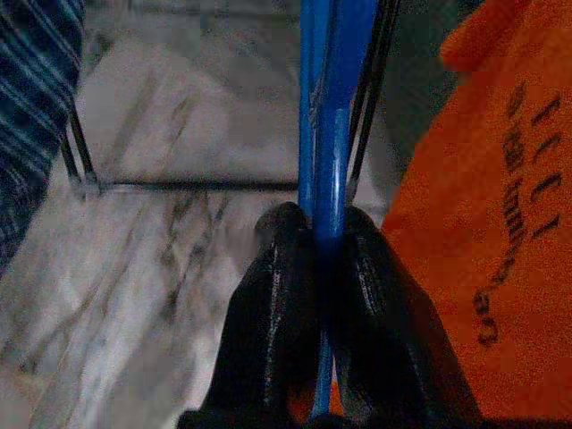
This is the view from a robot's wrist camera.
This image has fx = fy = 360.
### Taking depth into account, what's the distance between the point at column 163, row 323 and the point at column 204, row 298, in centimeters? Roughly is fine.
It comes to 9 cm.

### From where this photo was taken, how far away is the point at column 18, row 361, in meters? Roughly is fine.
Maybe 0.64 m.

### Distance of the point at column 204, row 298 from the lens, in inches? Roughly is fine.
Estimated at 29 in.

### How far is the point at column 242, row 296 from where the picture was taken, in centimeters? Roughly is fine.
Somewhere near 7 cm.

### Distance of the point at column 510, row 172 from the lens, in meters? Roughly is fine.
Estimated at 0.28 m.

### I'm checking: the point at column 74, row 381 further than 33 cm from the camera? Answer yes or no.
yes

